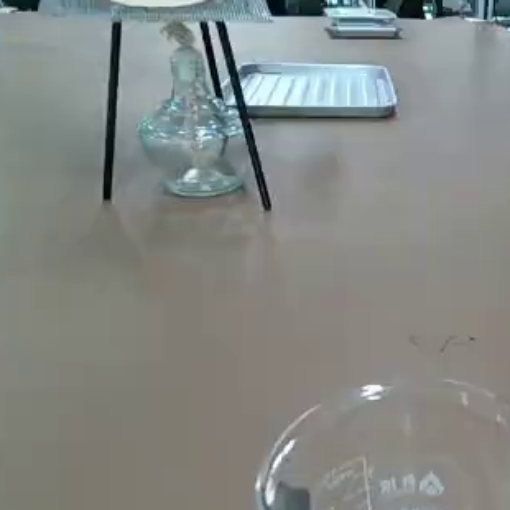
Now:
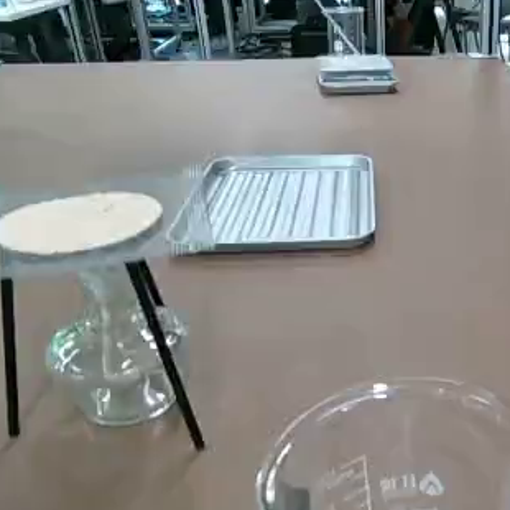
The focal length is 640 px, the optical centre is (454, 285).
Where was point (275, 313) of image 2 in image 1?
[316, 148]
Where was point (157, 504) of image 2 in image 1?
[238, 233]
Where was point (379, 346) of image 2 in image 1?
[410, 166]
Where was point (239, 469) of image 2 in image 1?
[303, 219]
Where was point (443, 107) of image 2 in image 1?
[445, 48]
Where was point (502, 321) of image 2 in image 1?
out of view
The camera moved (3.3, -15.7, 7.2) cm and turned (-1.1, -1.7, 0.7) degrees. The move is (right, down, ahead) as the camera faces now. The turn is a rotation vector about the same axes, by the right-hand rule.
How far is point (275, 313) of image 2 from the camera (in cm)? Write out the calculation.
In image 1: (316, 148)
Lens distortion: small
With the camera's turn undone = (316, 148) rotated by (1.1, 1.7, -0.7) degrees = (333, 138)
Parallax in y = 138 - 313 = -175 px
Pixels from centre = 138 - 285 = -147 px
Depth = (focal length · move down - pixels from centre · move ahead) / parallax = (640 · (-15.7) - (-147) · 7.2) / (-175) = (-10048 - (-1058.4)) / (-175) = -8989.6 / (-175) = 51.4 cm
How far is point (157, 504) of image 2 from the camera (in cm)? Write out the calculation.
In image 1: (238, 233)
Lens distortion: small
With the camera's turn undone = (238, 233) rotated by (1.1, 1.7, -0.7) degrees = (258, 224)
Parallax in y = 224 - 504 = -280 px
Pixels from centre = 224 - 285 = -61 px
Depth = (focal length · move down - pixels from centre · move ahead) / parallax = (640 · (-15.7) - (-61) · 7.2) / (-280) = (-10048 - (-439.2)) / (-280) = -9608.8 / (-280) = 34.3 cm
